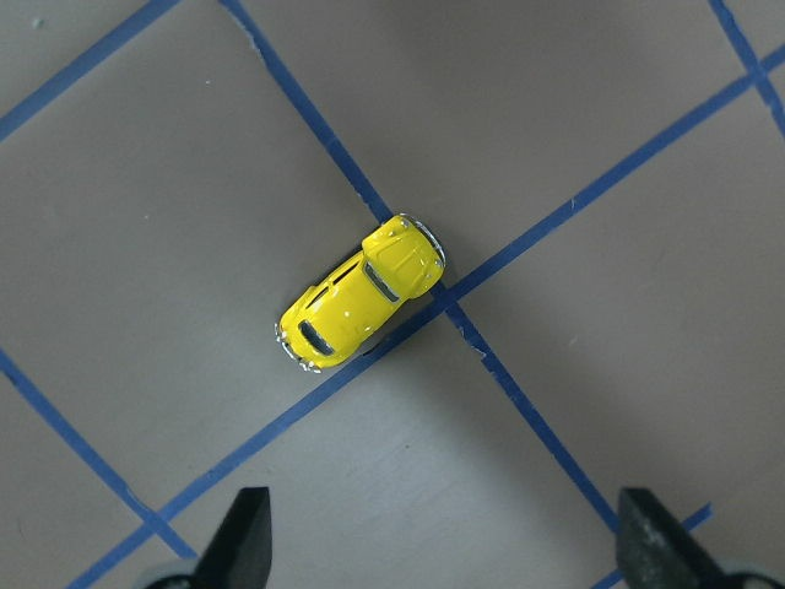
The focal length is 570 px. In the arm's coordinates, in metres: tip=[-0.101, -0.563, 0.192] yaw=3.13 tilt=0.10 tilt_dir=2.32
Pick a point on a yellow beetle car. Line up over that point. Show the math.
Yellow beetle car: at (399, 263)
Spot straight below the gripper: (393, 332)
Gap right in the picture ≈ 0.000 m
Gap up in the picture ≈ 0.048 m
Picture right, in the arm's axes = (cos(yaw), sin(yaw)) = (cos(3.13), sin(3.13)) = (-1.000, 0.012)
Picture up, in the arm's axes = (-sin(yaw), cos(yaw)) = (-0.012, -1.000)
Move = gap right × picture right + gap up × picture up = 0.000 × (-1.000, 0.012) + 0.048 × (-0.012, -1.000) = (-0.001, -0.048) m
Goal = tip + move = (-0.101, -0.563) + (-0.001, -0.048) = (-0.102, -0.611) m
Distance to move = √((-0.001)² + (-0.048)²) = 0.048 m
Lined up to begin with (within 0.02 m)? 0.048 ≥ 0.02, so no
